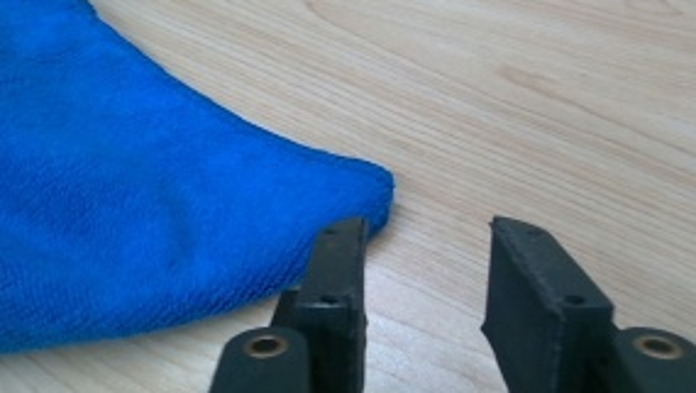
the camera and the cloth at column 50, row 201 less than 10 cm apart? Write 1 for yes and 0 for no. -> 0
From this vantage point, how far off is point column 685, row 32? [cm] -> 19.5 cm
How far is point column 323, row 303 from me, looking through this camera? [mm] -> 74 mm
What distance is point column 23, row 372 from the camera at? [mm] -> 161 mm
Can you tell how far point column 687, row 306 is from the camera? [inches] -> 5.5 in
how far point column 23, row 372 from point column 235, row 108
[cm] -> 11.1 cm
